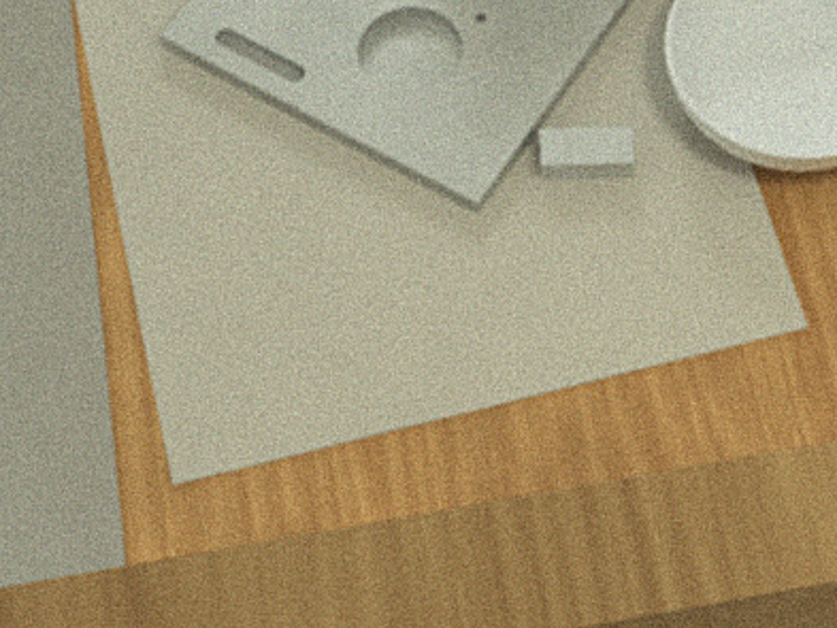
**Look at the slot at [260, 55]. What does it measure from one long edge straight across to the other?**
0.01 meters

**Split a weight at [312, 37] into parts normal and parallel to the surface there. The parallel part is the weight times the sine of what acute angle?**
0°

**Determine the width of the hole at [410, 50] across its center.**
0.05 meters

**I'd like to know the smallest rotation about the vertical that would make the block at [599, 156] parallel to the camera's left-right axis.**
0°

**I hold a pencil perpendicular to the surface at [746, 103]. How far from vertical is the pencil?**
0°

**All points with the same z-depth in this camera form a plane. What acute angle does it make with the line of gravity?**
62°

